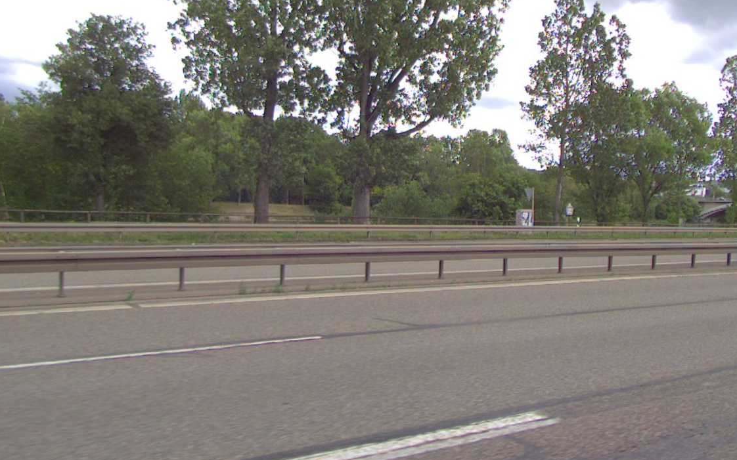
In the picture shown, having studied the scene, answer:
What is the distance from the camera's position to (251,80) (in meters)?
35.2

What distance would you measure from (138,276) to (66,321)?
477cm

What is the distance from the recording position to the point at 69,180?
3838 centimetres

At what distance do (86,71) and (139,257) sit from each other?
22.7 m

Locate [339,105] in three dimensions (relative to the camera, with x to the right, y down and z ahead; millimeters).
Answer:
(-1812, -7292, 39348)

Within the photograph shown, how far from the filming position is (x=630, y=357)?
22.1ft

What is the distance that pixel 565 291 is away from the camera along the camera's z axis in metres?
12.3

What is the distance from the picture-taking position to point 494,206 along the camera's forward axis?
4708 cm

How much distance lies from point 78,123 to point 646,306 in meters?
26.5

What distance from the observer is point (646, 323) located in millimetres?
8897

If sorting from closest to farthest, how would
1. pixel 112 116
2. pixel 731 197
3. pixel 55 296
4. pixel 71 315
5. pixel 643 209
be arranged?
pixel 71 315
pixel 55 296
pixel 112 116
pixel 643 209
pixel 731 197

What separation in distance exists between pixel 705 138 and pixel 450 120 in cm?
3205

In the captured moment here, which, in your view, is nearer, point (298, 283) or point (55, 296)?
point (55, 296)

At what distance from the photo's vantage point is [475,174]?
49948 millimetres

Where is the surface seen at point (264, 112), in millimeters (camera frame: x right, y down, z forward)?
(-6016, -6506, 37093)

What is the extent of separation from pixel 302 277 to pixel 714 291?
822 cm

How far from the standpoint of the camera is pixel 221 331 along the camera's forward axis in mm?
7630

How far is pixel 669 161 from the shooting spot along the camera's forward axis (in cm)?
5932

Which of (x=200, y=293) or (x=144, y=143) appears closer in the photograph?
(x=200, y=293)

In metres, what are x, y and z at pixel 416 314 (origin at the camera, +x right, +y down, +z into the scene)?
(0.68, 1.16, 9.26)

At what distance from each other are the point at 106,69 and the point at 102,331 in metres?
28.6

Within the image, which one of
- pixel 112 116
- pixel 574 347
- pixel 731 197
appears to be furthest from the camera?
pixel 731 197

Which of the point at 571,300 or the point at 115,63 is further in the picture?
the point at 115,63
